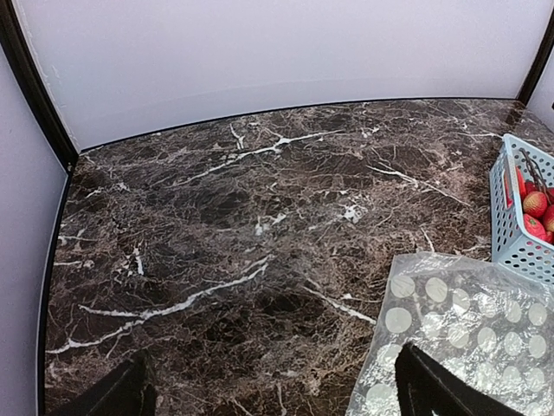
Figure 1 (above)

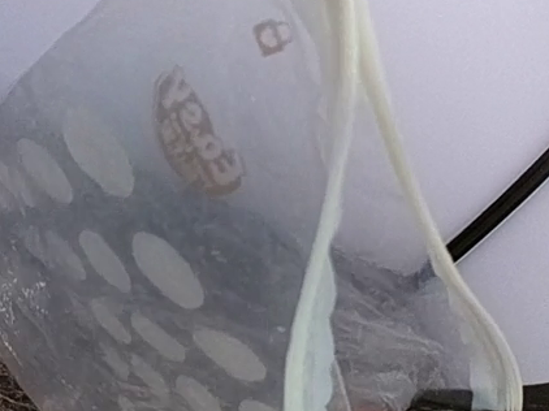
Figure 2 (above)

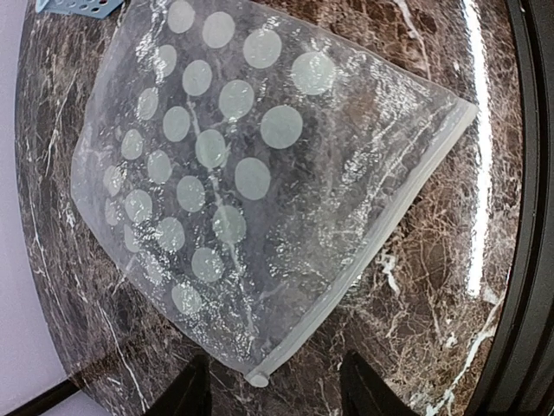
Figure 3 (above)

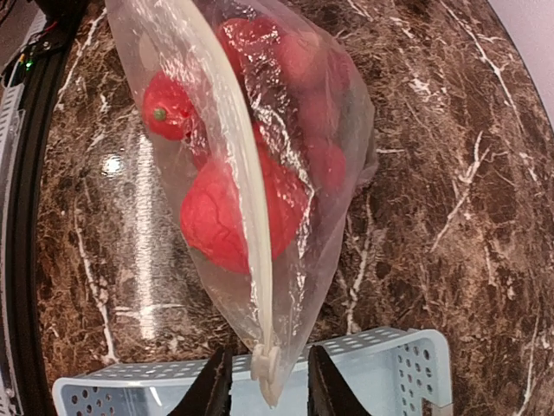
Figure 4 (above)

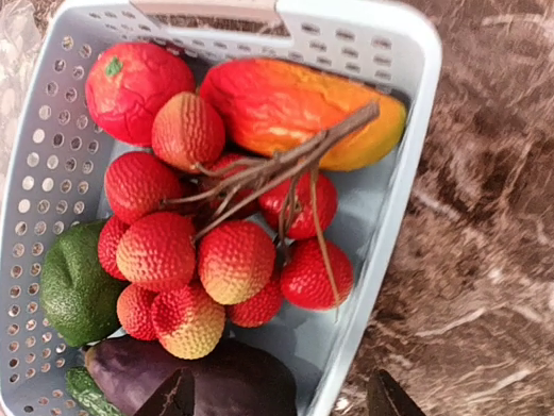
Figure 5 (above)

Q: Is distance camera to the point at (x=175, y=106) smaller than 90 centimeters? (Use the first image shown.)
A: yes
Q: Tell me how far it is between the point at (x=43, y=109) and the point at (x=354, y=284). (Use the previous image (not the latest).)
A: 43.1 centimeters
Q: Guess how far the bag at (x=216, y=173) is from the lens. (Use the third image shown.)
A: 21.9 centimeters
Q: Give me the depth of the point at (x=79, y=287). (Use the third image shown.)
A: 35.7 centimeters
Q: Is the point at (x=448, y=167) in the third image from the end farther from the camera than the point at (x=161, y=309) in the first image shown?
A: no
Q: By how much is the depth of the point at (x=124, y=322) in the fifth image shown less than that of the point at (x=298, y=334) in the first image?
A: 8.1 centimeters
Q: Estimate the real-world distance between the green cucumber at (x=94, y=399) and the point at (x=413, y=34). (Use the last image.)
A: 27.8 centimeters
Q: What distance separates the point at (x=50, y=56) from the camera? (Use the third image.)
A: 31.7 centimeters
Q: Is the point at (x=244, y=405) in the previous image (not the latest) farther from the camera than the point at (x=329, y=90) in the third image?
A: yes
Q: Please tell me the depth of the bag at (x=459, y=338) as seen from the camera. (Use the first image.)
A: 25.3 centimeters
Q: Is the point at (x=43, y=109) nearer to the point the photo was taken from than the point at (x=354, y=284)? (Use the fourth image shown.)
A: no
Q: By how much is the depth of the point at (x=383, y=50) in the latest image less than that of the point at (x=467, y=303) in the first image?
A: 14.5 centimeters
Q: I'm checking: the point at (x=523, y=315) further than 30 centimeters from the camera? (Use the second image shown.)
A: yes
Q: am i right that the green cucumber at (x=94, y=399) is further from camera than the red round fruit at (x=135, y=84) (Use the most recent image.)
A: yes
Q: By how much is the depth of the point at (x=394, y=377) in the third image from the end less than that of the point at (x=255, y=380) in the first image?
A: 5.8 centimeters
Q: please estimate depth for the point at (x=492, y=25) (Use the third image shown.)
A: 12.1 centimeters
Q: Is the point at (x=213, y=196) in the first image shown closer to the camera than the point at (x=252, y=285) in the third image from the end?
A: no
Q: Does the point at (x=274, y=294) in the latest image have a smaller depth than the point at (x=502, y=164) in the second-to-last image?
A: yes
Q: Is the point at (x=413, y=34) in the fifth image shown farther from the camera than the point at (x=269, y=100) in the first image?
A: no
